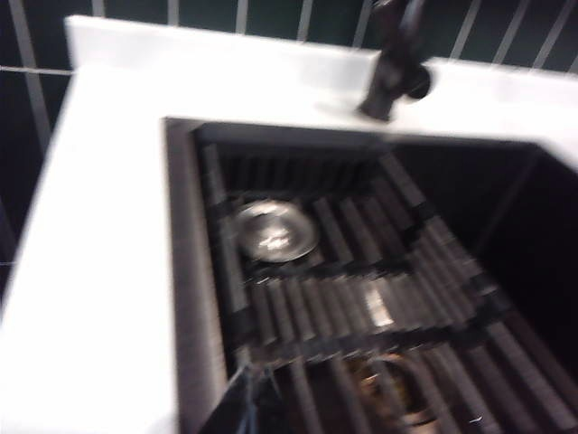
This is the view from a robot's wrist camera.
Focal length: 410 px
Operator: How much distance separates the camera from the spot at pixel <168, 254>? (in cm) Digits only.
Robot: 27.4
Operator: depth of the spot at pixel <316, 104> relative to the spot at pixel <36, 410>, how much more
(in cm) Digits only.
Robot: 33.7
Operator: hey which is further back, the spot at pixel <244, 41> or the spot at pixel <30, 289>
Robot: spot at pixel <244, 41>
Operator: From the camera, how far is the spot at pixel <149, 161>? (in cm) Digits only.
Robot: 35.4
